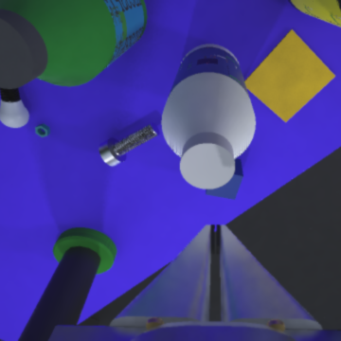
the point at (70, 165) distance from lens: 14.7 in
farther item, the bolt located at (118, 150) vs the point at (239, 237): the point at (239, 237)
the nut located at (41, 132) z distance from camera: 13.7 in
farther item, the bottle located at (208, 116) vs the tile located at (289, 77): the tile
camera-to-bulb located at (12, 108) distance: 12.3 in
